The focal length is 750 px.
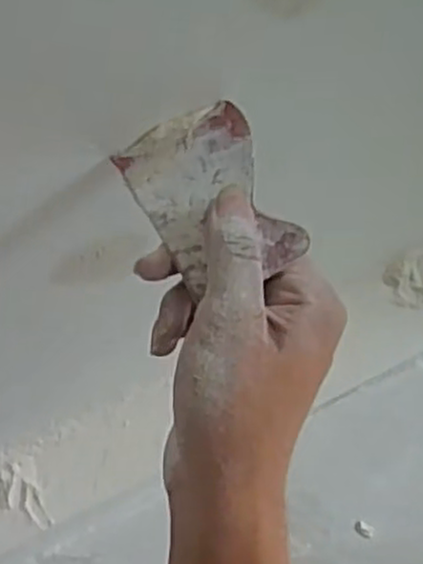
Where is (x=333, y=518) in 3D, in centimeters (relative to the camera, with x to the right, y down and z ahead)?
(11.6, 22.5, 73.2)

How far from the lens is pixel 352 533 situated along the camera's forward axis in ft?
2.381

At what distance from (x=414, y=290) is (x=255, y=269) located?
18.82 inches

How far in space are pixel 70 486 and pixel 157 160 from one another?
399 millimetres

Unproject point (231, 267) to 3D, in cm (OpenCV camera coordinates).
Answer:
(0.8, -0.6, 30.8)

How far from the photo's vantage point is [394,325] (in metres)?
0.773

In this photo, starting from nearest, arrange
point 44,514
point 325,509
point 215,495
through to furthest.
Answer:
point 215,495, point 44,514, point 325,509

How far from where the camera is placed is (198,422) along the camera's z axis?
0.294m

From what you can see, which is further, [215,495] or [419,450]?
[419,450]

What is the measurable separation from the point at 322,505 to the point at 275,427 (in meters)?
0.475

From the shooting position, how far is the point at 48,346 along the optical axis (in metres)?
0.681

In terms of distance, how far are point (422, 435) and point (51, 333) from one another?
38.1cm

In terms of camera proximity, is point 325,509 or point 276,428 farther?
point 325,509

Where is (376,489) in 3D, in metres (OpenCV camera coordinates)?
(0.160, 0.200, 0.746)

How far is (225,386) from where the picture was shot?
0.957ft

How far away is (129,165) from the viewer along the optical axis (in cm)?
38.7

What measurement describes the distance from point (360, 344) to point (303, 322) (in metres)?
0.488

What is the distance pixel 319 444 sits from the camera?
2.504 ft

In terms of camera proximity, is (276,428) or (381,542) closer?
(276,428)

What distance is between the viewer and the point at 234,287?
302 millimetres

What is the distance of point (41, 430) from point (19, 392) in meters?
0.040

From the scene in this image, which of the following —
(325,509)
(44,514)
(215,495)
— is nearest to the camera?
(215,495)

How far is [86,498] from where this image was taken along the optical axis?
0.683 meters
